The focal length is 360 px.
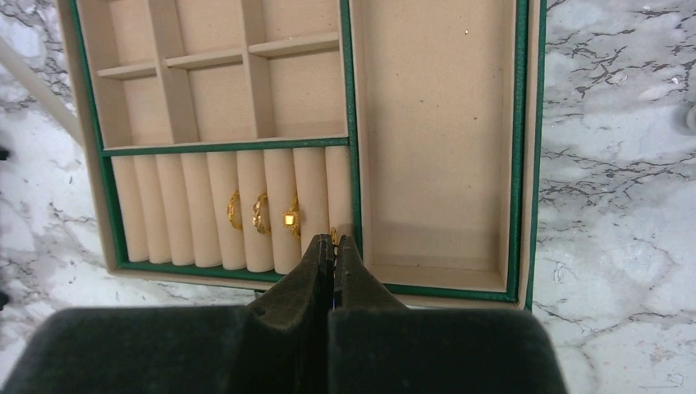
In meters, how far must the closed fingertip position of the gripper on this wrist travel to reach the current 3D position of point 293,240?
0.033

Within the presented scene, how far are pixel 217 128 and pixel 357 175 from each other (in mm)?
86

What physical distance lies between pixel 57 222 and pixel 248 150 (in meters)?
0.250

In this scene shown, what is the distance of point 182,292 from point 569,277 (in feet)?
0.871

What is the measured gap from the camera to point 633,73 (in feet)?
0.540

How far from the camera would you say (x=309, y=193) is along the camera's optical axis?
166 mm

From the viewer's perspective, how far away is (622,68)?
0.543 ft

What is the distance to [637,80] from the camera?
6.48 inches

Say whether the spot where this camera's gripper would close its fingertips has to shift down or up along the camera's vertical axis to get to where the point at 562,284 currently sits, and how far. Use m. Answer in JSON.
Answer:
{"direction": "down", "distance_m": 0.028}

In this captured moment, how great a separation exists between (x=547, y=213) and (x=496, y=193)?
0.055 m

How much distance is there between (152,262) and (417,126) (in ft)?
0.541

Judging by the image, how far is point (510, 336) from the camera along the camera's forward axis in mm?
32

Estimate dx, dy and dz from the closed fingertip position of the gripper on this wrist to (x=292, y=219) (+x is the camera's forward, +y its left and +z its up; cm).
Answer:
(1.3, 2.1, 1.0)

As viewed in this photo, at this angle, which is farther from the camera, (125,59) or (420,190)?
(125,59)

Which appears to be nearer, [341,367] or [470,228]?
[341,367]

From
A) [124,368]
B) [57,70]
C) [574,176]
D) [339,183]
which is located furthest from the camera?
[57,70]

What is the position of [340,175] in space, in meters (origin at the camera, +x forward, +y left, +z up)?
(0.158, 0.004, 0.011)

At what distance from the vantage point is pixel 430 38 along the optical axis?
0.150m

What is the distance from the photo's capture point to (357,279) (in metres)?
0.095

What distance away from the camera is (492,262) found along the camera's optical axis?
15.9 centimetres

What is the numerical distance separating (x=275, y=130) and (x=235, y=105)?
0.027 meters

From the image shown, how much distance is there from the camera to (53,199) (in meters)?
0.301

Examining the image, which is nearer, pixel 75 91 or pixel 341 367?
pixel 341 367

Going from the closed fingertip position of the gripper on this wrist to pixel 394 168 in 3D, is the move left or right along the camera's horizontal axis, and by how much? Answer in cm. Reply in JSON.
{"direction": "right", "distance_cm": 2.6}

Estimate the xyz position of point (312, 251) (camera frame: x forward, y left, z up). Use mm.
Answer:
(122, 13, -18)

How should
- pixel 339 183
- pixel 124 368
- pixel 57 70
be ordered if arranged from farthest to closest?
pixel 57 70
pixel 339 183
pixel 124 368

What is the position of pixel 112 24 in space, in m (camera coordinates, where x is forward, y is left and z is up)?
(0.191, 0.129, 0.095)
